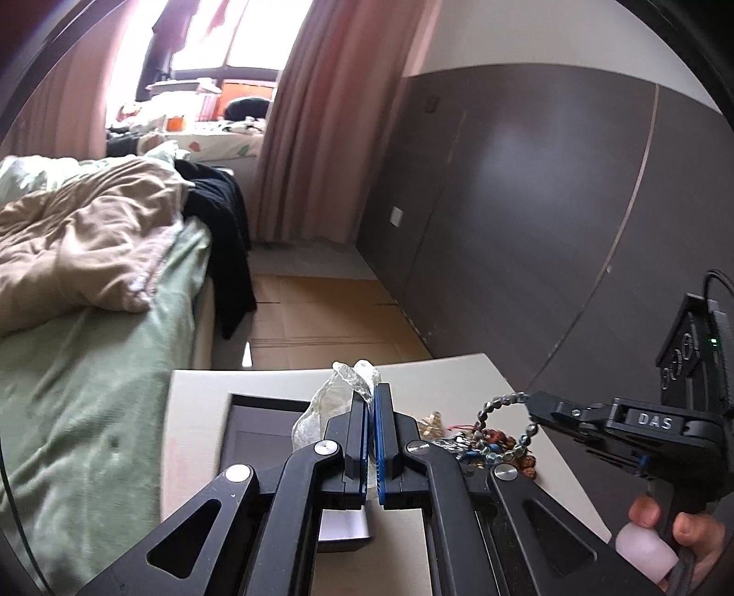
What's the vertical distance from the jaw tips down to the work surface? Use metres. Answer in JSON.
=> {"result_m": 0.139}
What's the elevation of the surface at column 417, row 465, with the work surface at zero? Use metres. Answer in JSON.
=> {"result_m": 0.169}
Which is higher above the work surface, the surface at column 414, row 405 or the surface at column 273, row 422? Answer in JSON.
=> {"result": "surface at column 273, row 422"}
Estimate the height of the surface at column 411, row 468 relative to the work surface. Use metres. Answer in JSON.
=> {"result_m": 0.166}
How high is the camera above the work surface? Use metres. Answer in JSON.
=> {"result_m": 0.241}
